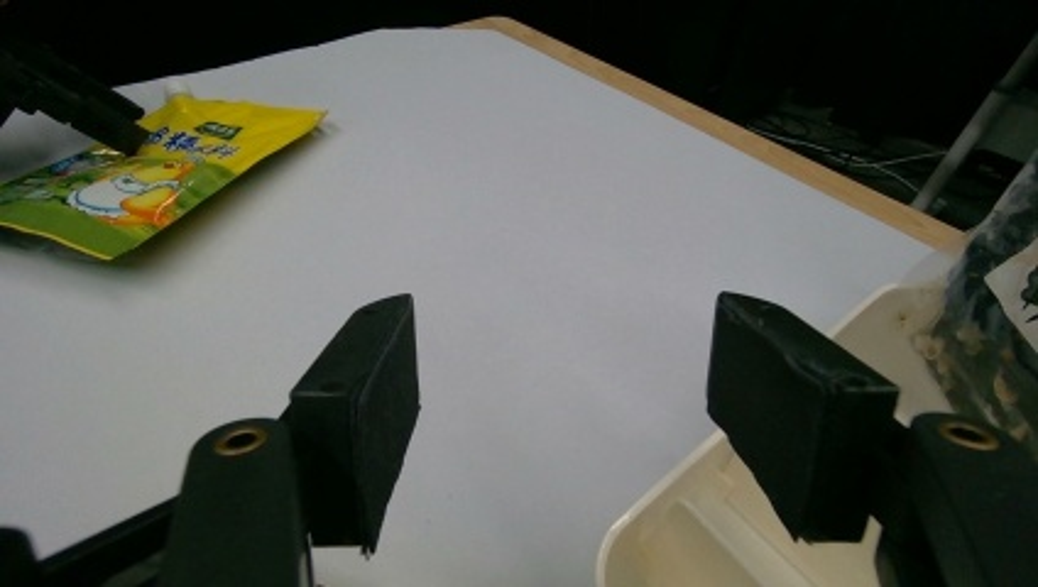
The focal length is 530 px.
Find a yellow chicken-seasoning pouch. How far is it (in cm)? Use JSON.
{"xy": [96, 201], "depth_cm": 31.3}
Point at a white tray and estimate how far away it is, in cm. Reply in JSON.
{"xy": [701, 536], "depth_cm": 15.4}
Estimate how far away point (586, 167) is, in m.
0.407
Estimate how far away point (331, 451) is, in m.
0.066
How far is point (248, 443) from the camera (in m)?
0.064
